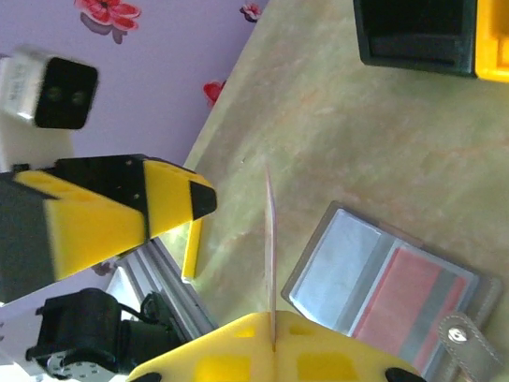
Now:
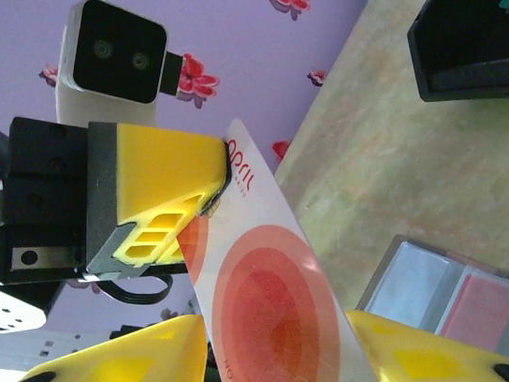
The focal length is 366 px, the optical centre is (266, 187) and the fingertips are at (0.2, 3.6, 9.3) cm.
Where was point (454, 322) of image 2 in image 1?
[382, 291]
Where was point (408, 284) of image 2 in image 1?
[343, 251]
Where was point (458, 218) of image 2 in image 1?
[390, 189]
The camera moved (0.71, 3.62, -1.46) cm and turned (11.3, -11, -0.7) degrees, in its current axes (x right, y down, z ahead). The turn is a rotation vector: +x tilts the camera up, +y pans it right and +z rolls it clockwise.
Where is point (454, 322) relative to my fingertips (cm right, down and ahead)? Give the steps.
In image 1: (382, 291)
Lens distortion: small
Without the rotation = (382, 291) rotated by (-11.3, 11, 0.7) degrees = (478, 391)
Shift in y = 391 - 322 = 69 px
Pixels from centre = 391 - 187 = 204 px
Depth = (focal length * move down - pixels from centre * move ahead) / shift = (366 * 3.62 - 204 * (-1.46)) / 69 = (1324.92 - (-297.84)) / 69 = 1622.76 / 69 = 23.5 cm
Right of the camera ~ 12.2 cm
Down from the camera ~ 8.8 cm
Offset = (right, down, depth) - fingertips = (12.2, 8.8, 23.5) - (0.2, 3.6, 9.3) = (12.0, 5.2, 14.2) cm
Between the fingers? no
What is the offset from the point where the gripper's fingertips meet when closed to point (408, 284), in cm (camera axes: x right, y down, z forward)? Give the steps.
In image 1: (343, 251)
Lens distortion: small
Without the rotation = (343, 251) rotated by (-11.3, 11, 0.7) degrees = (426, 338)
Shift in y = 338 - 284 = 54 px
Pixels from centre = 338 - 187 = 151 px
Depth = (focal length * move down - pixels from centre * move ahead) / shift = (366 * 3.62 - 151 * (-1.46)) / 54 = (1324.92 - (-220.46)) / 54 = 1545.38 / 54 = 28.6 cm
Right of the camera = (x - centre x) * depth / focal length = (408 - 266) * 28.6 / 366 = 11.1 cm
Down from the camera = (y - centre y) * depth / focal length = (284 - 187) * 28.6 / 366 = 7.6 cm
Offset = (right, down, depth) - fingertips = (11.1, 7.6, 28.6) - (0.2, 3.6, 9.3) = (10.9, 4.0, 19.3) cm
Between the fingers? no
